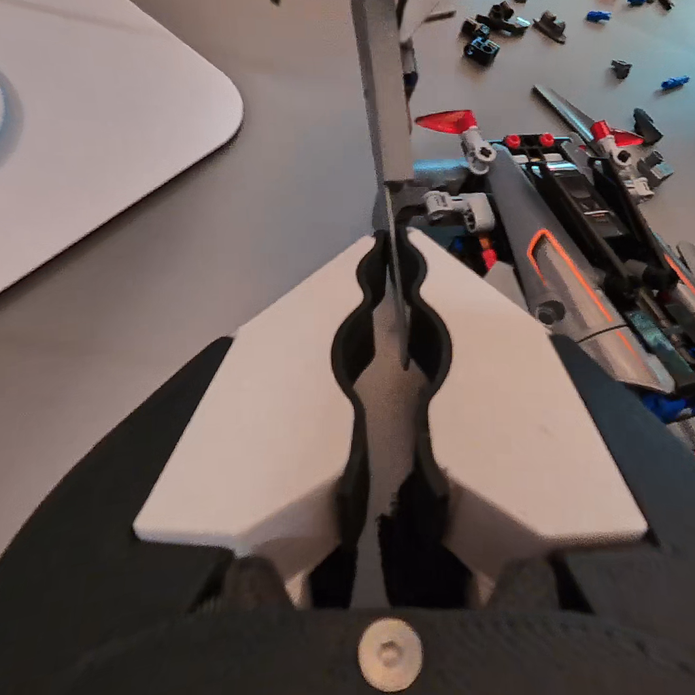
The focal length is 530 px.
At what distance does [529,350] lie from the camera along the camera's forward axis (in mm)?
89

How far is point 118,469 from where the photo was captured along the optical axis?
0.251 ft

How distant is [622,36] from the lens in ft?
1.01

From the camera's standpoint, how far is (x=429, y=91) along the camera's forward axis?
0.26 metres

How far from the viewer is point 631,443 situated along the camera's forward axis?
0.07 metres

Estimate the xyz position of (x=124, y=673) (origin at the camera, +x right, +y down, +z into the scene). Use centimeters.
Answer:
(-2.0, 2.9, 5.4)

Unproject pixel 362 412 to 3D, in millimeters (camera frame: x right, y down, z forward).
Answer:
(3, 9, 82)

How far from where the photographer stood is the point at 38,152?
0.656ft

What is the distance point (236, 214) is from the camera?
0.687ft

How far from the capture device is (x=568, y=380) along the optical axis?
8.3cm

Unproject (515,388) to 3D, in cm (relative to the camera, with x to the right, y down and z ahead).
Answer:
(2.7, 0.6, 8.3)

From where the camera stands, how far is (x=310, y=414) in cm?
8.2
